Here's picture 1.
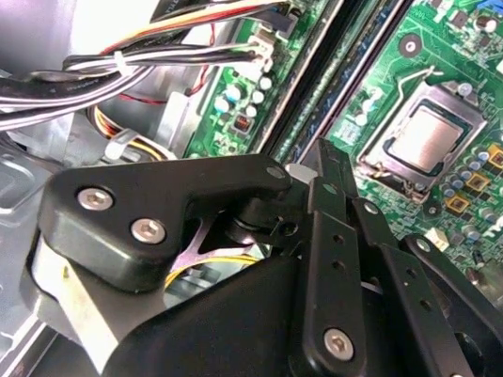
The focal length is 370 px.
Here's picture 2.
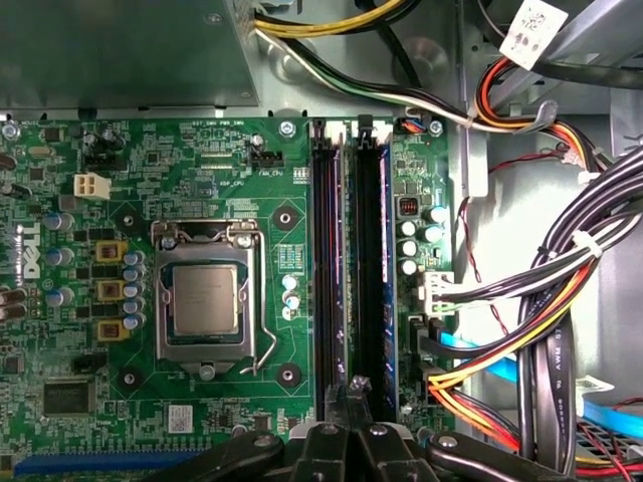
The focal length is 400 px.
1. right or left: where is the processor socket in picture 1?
right
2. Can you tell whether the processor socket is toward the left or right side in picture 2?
left
